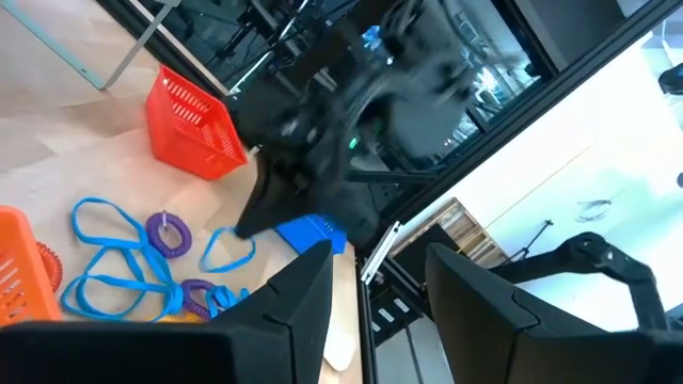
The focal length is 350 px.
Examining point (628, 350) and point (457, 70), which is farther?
point (457, 70)

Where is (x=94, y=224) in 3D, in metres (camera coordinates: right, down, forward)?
(-0.228, 0.026, 0.312)

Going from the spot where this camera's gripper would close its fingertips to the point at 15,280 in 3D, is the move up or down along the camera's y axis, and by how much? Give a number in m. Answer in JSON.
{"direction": "down", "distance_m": 0.028}

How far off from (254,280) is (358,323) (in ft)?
0.705

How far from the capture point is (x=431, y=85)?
0.871 ft

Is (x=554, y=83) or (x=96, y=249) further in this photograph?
(x=554, y=83)

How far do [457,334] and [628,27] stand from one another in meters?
0.839

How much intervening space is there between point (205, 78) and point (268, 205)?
0.538 meters

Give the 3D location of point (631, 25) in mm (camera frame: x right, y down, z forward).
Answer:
(542, -323, 646)

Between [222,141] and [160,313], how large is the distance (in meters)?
0.308

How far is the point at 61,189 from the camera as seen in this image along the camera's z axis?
12.15 inches

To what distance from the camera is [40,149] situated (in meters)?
0.319

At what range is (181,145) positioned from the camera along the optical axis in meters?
0.437

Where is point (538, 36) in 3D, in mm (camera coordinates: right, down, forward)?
(769, -632, 1356)

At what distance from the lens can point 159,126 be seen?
17.67 inches

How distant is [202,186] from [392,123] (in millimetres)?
333

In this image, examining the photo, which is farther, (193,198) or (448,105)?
(193,198)

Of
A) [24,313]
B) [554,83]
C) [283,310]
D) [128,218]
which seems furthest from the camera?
[554,83]

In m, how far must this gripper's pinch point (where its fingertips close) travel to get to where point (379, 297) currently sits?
0.741

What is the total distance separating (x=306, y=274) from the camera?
7.9 cm

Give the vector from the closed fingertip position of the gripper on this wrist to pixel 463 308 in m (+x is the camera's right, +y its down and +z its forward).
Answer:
(0.017, 0.007, -0.031)

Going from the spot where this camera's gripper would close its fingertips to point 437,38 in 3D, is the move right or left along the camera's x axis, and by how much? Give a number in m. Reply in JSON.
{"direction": "right", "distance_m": 0.060}

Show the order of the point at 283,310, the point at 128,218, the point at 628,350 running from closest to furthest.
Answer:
the point at 628,350
the point at 283,310
the point at 128,218

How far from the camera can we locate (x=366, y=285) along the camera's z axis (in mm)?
684

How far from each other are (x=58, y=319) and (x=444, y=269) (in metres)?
0.214

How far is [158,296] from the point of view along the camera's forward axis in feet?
1.021

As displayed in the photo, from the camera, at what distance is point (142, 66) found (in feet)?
1.939
